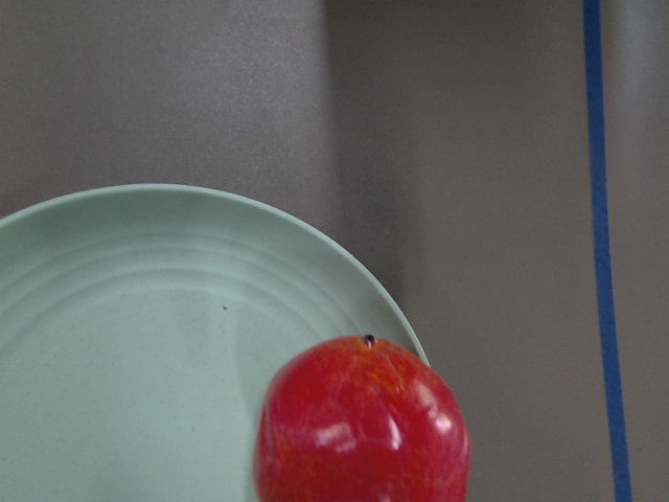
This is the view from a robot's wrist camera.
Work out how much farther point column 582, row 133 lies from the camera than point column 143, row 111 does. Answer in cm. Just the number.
4.5
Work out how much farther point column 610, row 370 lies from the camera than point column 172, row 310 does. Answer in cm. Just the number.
4.5
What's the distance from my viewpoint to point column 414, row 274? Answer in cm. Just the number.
24.1
